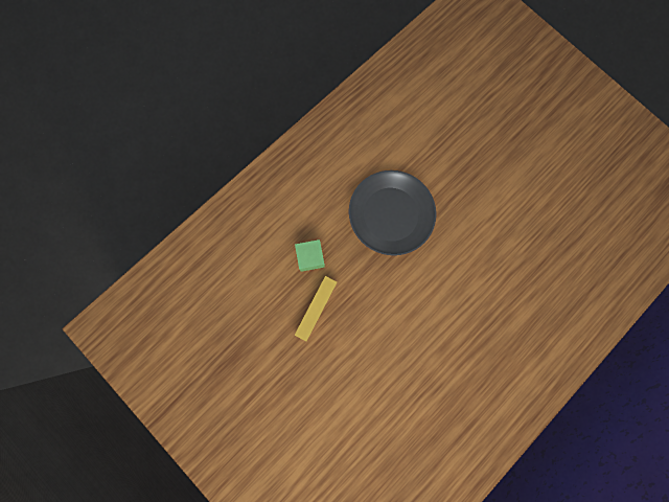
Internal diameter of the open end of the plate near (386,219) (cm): 15.4
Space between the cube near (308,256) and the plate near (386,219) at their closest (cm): 6.3
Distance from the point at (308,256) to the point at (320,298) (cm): 7.6
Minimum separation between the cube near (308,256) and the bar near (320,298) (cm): 1.8
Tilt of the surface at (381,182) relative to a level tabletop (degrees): 26
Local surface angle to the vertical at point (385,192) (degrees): 88
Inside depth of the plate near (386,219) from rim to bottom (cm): 1.4
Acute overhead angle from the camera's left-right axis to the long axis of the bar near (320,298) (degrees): 63
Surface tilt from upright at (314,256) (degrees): 90
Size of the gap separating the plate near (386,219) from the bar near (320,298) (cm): 8.3
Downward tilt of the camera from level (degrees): 81
